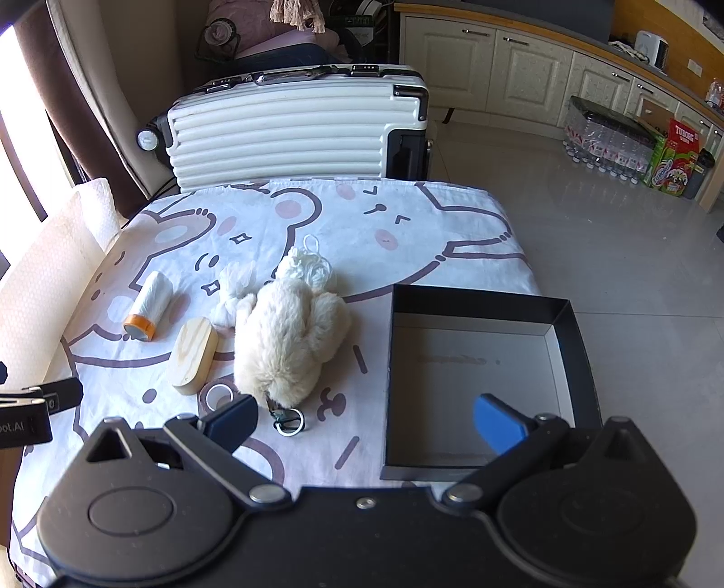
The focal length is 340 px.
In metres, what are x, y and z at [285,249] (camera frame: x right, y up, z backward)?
(-0.120, 0.092, -0.467)

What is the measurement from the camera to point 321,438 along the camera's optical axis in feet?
1.001

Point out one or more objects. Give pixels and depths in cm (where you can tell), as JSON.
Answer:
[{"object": "cream fluffy keychain", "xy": [290, 339], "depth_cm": 29.3}, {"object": "ribbed white suitcase", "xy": [294, 131], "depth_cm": 50.2}, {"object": "small tape ring", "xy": [221, 395]}, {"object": "oval wooden block", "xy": [193, 355], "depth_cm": 33.4}, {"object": "metal ring", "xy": [290, 421]}, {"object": "empty black box", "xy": [480, 308], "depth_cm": 34.7}]

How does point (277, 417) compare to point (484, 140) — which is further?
point (484, 140)

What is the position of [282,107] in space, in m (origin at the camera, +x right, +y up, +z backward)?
(-0.141, 0.337, -0.465)

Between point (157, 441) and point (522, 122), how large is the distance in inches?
61.92

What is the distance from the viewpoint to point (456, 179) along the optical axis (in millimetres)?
923

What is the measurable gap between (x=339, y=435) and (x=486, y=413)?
22.6 centimetres

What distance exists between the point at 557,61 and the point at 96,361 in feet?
5.510

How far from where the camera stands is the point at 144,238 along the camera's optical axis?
0.508 metres

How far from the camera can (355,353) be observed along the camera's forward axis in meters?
0.361

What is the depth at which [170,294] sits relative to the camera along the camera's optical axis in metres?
0.401

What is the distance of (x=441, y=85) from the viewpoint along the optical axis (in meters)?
1.097

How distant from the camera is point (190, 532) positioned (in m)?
0.041

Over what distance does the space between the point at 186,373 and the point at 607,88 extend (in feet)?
5.723

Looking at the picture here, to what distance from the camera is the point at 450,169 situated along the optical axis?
961mm

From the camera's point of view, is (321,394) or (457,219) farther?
(457,219)

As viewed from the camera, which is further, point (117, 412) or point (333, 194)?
point (333, 194)
